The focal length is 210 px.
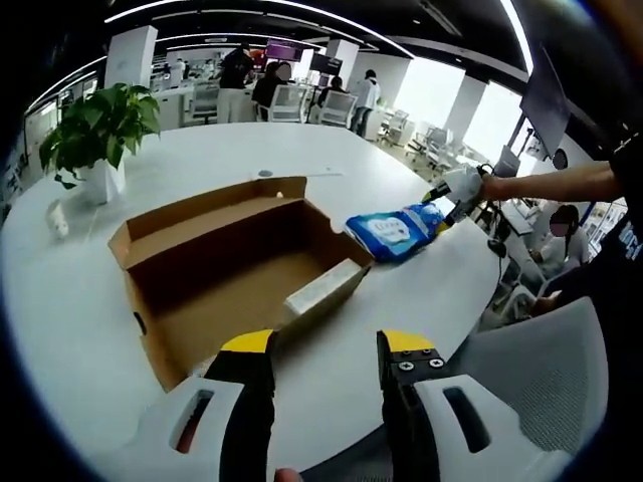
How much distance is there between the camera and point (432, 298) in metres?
0.369

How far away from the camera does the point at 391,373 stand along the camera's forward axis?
0.071 m

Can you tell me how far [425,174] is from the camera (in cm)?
332.2

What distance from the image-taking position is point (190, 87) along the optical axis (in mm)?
2022

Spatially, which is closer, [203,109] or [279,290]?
[279,290]

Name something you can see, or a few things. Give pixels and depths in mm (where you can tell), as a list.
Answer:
- wipes pack (387, 232): 425 mm
- potted plant (91, 136)
- open shoe box (217, 272): 285 mm
- table (91, 331)

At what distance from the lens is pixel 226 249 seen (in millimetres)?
276

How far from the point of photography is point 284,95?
216.6 cm

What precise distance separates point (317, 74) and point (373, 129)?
1550 mm

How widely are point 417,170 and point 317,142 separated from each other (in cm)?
309.1

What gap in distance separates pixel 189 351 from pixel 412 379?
261 millimetres

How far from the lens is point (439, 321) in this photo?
0.332 metres

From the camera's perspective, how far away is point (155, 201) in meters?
0.363

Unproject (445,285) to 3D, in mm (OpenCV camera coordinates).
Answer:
(253, 101, 405)

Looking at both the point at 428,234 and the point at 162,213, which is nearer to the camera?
the point at 162,213

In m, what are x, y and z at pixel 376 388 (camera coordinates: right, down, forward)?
(0.063, 0.200, 0.229)

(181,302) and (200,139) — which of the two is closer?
(181,302)

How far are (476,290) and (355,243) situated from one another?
1.202ft
